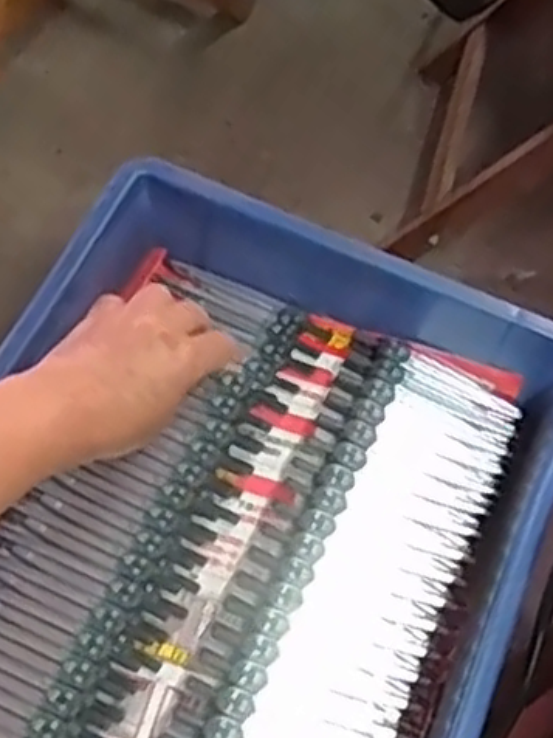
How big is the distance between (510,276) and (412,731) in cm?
83.9

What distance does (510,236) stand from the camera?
4.000ft

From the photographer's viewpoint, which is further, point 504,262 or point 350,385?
point 504,262

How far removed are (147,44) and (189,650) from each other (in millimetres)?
1024

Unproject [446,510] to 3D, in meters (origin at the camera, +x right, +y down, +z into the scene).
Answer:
(0.095, 0.079, 0.550)

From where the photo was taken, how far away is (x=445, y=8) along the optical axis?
1.415 meters

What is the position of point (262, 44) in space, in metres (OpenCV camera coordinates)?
(-0.018, -0.437, 1.356)

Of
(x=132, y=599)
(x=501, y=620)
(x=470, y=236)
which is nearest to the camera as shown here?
(x=501, y=620)

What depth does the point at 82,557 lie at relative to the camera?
0.502 metres

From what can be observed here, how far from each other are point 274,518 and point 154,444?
0.076 metres

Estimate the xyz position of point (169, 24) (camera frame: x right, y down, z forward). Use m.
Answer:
(-0.143, -0.462, 1.354)

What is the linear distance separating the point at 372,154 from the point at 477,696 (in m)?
0.957

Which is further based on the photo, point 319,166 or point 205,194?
point 319,166

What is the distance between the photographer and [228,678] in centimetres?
47.3

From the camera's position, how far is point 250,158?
1288mm

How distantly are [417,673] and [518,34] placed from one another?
0.942 meters

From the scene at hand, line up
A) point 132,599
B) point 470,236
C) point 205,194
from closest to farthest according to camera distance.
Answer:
point 132,599, point 205,194, point 470,236

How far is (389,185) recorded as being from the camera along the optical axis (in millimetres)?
1265

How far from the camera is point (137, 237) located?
1.908 feet

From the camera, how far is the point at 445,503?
1.816 ft

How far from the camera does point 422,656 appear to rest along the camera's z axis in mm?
497

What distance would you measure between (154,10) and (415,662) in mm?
1080
